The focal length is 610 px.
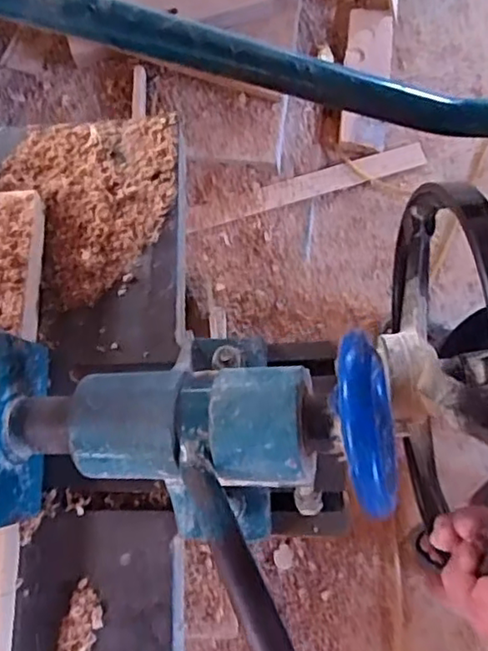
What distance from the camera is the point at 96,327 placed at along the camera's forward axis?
458mm

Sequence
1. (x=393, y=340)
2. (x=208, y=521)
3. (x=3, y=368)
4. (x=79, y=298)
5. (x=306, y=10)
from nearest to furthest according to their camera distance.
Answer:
(x=208, y=521) → (x=3, y=368) → (x=79, y=298) → (x=393, y=340) → (x=306, y=10)

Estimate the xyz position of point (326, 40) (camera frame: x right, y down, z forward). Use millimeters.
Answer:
(209, -729, 1553)

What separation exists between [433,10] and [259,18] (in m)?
0.462

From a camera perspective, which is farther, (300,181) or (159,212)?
(300,181)

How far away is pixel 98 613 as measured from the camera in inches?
15.84

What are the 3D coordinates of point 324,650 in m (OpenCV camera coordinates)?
(0.148, 0.607, 1.191)

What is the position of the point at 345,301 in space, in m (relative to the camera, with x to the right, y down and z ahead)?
(0.224, -0.055, 1.386)

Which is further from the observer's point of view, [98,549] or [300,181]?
[300,181]

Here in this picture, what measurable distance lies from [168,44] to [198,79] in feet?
3.885

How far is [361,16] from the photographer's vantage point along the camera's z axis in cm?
157.8

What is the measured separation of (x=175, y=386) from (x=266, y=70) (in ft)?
0.657

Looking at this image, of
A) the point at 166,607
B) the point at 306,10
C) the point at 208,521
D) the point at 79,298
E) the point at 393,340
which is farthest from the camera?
the point at 306,10

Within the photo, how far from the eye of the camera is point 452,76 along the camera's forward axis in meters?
1.514

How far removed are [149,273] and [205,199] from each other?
1.006 metres

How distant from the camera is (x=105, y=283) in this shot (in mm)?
465

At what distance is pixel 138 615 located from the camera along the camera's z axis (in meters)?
0.400

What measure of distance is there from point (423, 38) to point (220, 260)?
2.575ft

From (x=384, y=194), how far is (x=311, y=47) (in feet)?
1.417

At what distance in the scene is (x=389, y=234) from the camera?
141.7cm

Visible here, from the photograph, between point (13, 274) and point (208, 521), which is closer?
point (208, 521)

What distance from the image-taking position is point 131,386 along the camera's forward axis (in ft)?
1.159

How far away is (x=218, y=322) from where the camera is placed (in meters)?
1.340
